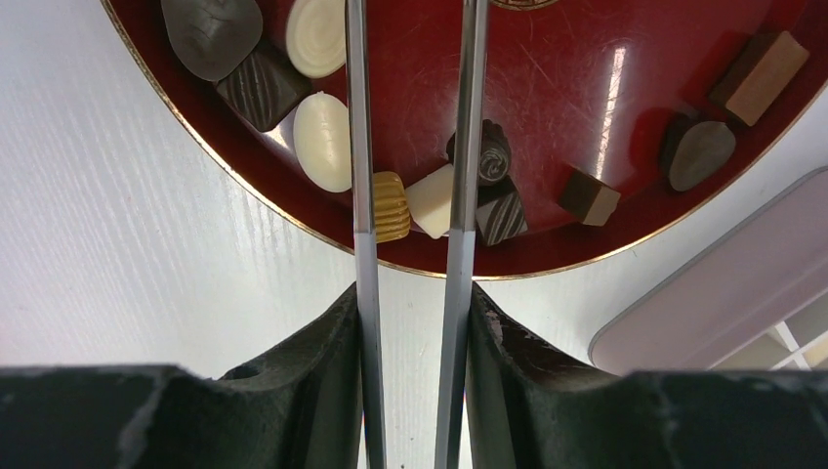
**Question:** Right or left: which way to slide the gripper toward the light brown block at (771, 59)?
**Answer:** right

**Question:** Tell me the distance between the camera and the red plate at (601, 63). [meters] Leave out the unit.
**Answer:** 0.188

**Question:** From fingertips to the cream-white chocolate cube at (430, 192), what's the distance (meters)? Leave out the unit.
**Answer:** 0.053

